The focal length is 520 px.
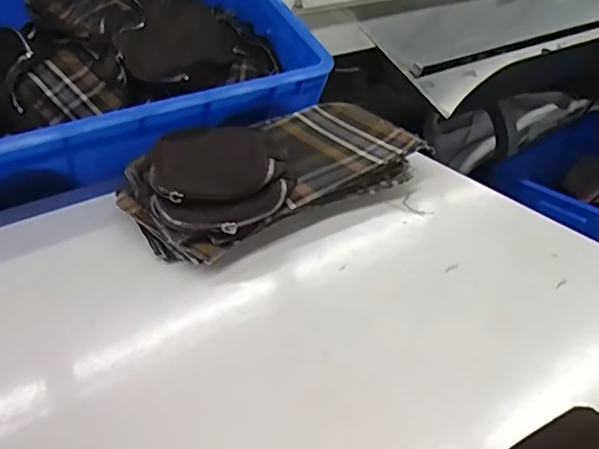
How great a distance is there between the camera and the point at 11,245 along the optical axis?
47.7cm

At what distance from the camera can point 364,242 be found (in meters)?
0.478

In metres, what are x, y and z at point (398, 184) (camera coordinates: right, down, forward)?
(0.102, -0.041, 0.539)

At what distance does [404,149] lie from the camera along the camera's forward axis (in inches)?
21.63

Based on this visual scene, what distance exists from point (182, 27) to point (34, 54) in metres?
0.184

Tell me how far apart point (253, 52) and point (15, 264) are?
42.3 cm

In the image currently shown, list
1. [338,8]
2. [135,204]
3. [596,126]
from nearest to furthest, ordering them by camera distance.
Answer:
1. [135,204]
2. [338,8]
3. [596,126]

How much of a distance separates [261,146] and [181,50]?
21.1 cm

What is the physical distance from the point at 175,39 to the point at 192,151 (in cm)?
21.7

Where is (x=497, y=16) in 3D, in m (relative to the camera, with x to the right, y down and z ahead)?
(0.567, -0.596, 1.502)

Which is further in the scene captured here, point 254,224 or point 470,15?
point 470,15

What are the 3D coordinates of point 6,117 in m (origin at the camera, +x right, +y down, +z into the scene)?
(-0.335, -0.122, 0.599)

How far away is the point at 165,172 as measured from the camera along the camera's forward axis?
1.618ft

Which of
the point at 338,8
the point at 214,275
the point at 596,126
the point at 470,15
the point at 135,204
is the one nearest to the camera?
the point at 214,275

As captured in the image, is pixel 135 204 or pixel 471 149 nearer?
pixel 135 204

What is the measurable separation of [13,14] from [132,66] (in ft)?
1.312

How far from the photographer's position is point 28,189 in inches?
21.45

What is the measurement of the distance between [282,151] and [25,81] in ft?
1.114

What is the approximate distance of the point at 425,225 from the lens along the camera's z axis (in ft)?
1.653

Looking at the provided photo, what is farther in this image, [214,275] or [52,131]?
[52,131]

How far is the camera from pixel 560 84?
1.163m

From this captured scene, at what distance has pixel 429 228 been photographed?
0.501 meters

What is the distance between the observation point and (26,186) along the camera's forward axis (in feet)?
1.774
